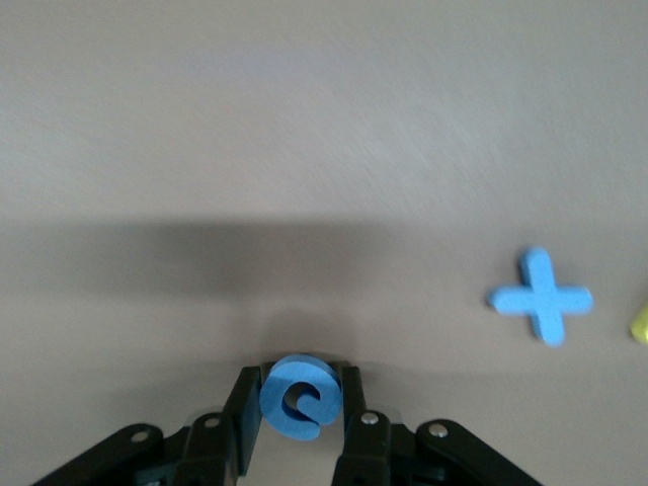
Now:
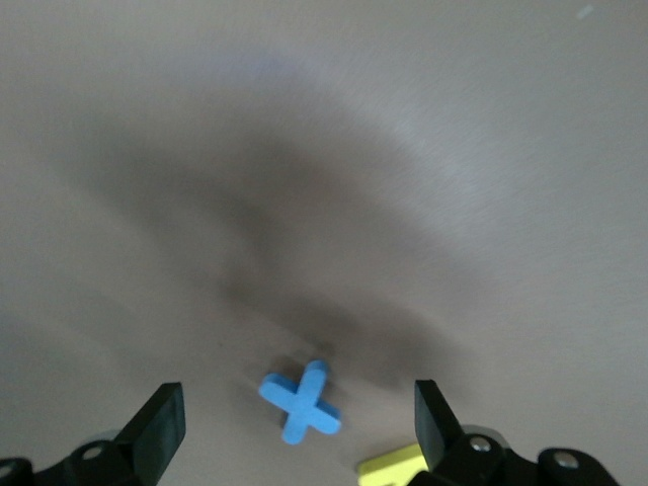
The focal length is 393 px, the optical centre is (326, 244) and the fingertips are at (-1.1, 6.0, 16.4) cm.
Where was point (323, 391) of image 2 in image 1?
[555, 272]
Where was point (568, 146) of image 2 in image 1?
out of view
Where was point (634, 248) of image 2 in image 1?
out of view
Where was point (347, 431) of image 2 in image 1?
[600, 302]
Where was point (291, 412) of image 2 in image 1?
[537, 313]
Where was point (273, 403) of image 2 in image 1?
[515, 314]
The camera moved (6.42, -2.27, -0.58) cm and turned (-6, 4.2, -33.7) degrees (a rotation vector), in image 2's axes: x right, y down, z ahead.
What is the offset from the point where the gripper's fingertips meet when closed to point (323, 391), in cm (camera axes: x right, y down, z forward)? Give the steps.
Match in image 1: (555, 272)
Lens distortion: small
Corrected for the turn = (555, 272) rotated by (6, -4.2, 33.7) degrees = (477, 341)
Parallax in x = 477 - 323 = 154 px
Pixels from centre = 477 - 326 = 151 px
Depth = (focal length * move right - pixels from centre * move ahead) / parallax = (393 * 6.42 - 151 * (-0.58)) / 154 = (2523.06 - (-87.58)) / 154 = 2610.64 / 154 = 17.0 cm
Right of the camera = (x - centre x) * depth / focal length = (323 - 326) * 17.0 / 393 = -0.1 cm
Down from the camera = (y - centre y) * depth / focal length = (391 - 244) * 17.0 / 393 = 6.4 cm
Offset = (right, down, depth) - fingertips = (-0.1, 6.4, 17.0) - (-1.1, 6.0, 16.4) = (1.0, 0.4, 0.6) cm
Would the fingertips close on that exact spot? yes
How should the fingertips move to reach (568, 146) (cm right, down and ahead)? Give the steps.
Match in image 1: out of view, so can't triangulate
Estimated depth ≈ 14.6 cm
Right of the camera = (x - centre x) * depth / focal length = (568 - 326) * 14.6 / 393 = 9.0 cm
Down from the camera = (y - centre y) * depth / focal length = (146 - 244) * 14.6 / 393 = -3.6 cm
Offset = (right, down, depth) - fingertips = (9.0, -3.6, 14.6) - (-1.1, 6.0, 16.4) = (10.1, -9.6, -1.8) cm
Would the fingertips close on that exact spot? no
